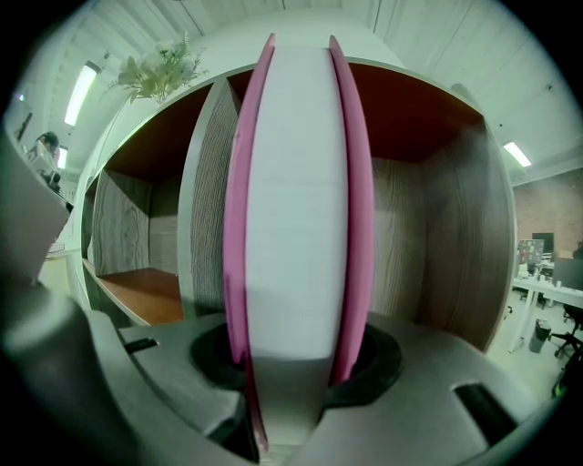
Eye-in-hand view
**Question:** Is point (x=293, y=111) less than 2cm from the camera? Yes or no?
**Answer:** No

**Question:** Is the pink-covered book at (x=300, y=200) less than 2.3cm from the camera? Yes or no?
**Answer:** No

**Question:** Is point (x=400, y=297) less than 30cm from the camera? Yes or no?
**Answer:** Yes

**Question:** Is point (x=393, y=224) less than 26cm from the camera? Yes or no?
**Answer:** Yes

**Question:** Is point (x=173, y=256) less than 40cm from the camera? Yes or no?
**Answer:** Yes

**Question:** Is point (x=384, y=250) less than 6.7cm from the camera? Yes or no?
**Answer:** No

